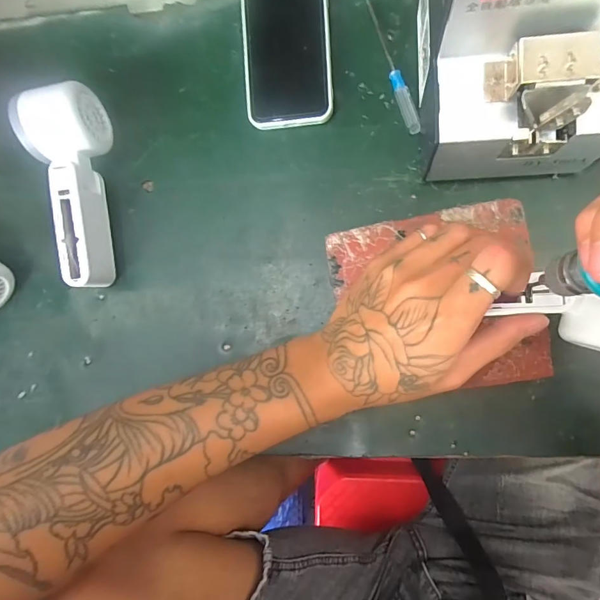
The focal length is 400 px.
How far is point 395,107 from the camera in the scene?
332 millimetres

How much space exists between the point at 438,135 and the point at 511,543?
0.441 metres

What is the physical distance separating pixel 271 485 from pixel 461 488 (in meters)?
0.247

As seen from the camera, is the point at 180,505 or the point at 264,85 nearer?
the point at 180,505

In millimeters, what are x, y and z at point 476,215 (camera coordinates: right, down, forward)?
(129, -61, 279)

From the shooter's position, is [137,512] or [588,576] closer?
[137,512]

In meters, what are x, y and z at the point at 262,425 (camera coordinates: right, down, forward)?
(-0.021, 0.074, 0.235)

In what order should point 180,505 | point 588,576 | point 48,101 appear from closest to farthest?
1. point 180,505
2. point 48,101
3. point 588,576

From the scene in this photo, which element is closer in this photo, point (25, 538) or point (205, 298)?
point (25, 538)

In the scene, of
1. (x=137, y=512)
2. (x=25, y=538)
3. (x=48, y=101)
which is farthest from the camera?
(x=48, y=101)

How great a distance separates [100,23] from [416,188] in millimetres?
325

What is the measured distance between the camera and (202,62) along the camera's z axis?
36.3 cm

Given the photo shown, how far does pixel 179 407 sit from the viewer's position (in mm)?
237

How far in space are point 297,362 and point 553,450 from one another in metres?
0.222

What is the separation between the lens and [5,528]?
7.82 inches

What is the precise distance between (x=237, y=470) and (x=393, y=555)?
0.733 ft

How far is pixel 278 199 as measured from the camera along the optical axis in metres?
0.353

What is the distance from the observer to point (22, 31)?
39.4 centimetres

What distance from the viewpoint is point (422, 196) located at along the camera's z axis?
32.6cm

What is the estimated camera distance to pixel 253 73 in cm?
34.8

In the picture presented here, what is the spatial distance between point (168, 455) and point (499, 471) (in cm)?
42.1

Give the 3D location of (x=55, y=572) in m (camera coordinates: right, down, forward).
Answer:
(-0.121, 0.135, 0.207)

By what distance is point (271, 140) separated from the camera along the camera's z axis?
349 millimetres
